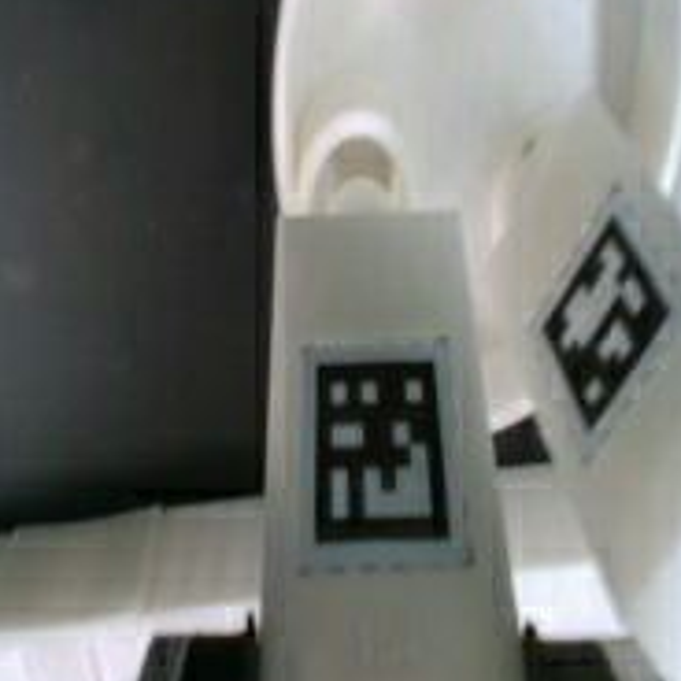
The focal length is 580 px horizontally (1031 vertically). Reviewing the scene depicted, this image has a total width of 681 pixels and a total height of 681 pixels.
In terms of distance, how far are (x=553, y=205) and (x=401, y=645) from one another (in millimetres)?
92

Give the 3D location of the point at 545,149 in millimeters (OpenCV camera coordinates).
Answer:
(53, -28, 152)

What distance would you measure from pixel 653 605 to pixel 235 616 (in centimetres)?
11.5

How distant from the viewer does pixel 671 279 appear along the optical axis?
114mm

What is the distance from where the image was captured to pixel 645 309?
4.57 inches

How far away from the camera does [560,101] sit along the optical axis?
0.539 ft

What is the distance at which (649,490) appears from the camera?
106mm

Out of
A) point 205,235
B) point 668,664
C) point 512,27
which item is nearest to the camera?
point 668,664

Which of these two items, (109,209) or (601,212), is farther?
(109,209)

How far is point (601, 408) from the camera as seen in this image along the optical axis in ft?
0.386

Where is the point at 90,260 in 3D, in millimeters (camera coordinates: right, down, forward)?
(-76, -14, 180)

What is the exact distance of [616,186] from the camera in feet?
0.422

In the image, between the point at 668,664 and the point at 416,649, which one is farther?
the point at 668,664

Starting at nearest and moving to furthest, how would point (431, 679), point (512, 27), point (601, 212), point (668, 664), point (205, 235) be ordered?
point (431, 679)
point (668, 664)
point (601, 212)
point (512, 27)
point (205, 235)

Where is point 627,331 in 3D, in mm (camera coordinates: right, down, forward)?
(58, -1, 118)

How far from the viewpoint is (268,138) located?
0.565 ft

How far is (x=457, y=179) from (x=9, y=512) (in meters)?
0.161

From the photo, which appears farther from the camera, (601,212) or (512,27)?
(512,27)

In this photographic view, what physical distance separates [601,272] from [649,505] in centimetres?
3.3

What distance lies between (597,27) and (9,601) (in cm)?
19.8

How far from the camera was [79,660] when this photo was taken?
18.0 cm

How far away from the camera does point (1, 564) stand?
194mm
